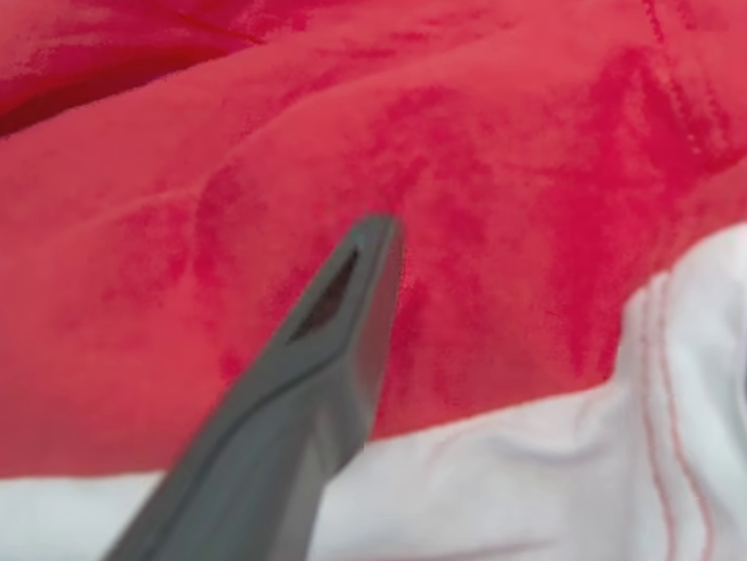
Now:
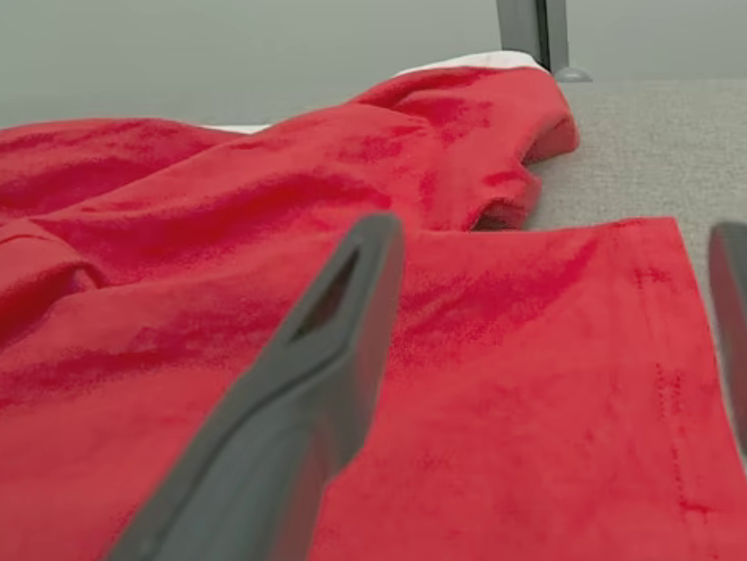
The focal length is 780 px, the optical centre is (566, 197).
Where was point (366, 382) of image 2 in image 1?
on the gripper
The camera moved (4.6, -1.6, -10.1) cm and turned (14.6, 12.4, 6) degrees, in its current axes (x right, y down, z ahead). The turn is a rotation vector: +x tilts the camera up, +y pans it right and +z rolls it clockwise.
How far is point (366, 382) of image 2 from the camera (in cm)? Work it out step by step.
In image 1: it moves with the camera, so can't triangulate
Depth by eye: about 8.7 cm
